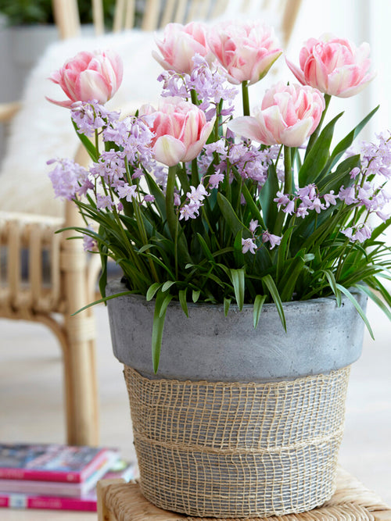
Range to the pink tulip at (283, 116) in cm? No need to be exact. Answer: about 95 centimeters
Camera-to-tulip stem at (285, 189) range in cm? No need to be exact. Answer: about 102 centimeters
Give me the range from the camera to the tulip petal at (251, 130). In cm, please. No need to be exact. Answer: about 97 centimeters
